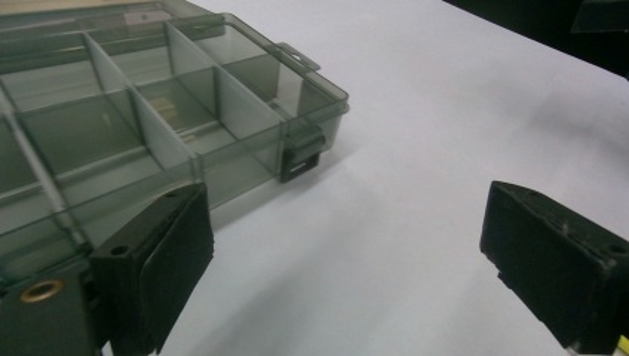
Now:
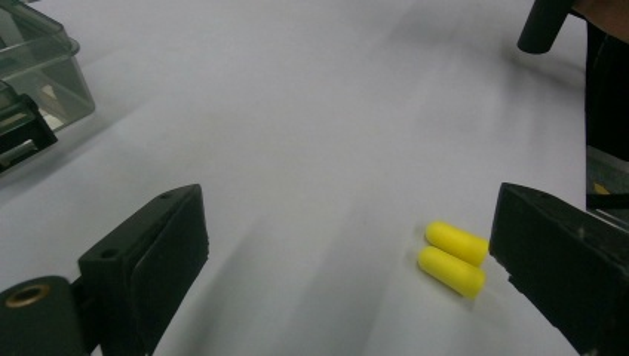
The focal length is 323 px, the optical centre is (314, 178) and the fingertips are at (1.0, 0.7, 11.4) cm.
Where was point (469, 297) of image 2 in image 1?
out of view
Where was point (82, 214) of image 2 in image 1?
[334, 219]
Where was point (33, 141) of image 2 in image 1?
[306, 164]
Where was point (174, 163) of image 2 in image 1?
[387, 196]
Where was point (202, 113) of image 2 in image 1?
[401, 162]
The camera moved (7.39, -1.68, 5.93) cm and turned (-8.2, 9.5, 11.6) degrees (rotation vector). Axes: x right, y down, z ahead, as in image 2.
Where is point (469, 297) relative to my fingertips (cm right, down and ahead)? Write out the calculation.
In image 1: out of view, so can't triangulate
Estimated depth ≈ 13.1 cm
Right of the camera = (x − centre x) × depth ÷ focal length = (469 − 314) × 13.1 ÷ 323 = 6.3 cm
Down from the camera = (y − centre y) × depth ÷ focal length = (297 − 178) × 13.1 ÷ 323 = 4.8 cm
Offset = (right, down, depth) − fingertips = (6.3, 4.8, 13.1) − (1.0, 0.7, 11.4) = (5.3, 4.1, 1.7) cm
Is that point where the fingertips would close? no
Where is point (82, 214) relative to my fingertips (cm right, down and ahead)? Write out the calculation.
In image 1: (334, 219)
Lens distortion: small
Without the rotation = (334, 219) rotated by (8.2, -9.5, -11.6) degrees = (284, 173)
Parallax in x = 284 − 82 = 202 px
Pixels from centre = 284 − 314 = -30 px
Depth = (focal length × move right − pixels from centre × move ahead) ÷ parallax = (323 × 7.39 − (-30) × 5.93) ÷ 202 = (2386.97 − (-177.9)) ÷ 202 = 2564.87 ÷ 202 = 12.7 cm
Right of the camera = (x − centre x) × depth ÷ focal length = (82 − 314) × 12.7 ÷ 323 = -9.1 cm
Down from the camera = (y − centre y) × depth ÷ focal length = (214 − 178) × 12.7 ÷ 323 = 1.4 cm
Offset = (right, down, depth) − fingertips = (-9.1, 1.4, 12.7) − (1.0, 0.7, 11.4) = (-10.1, 0.7, 1.3) cm
Is that point where the fingertips would close? no
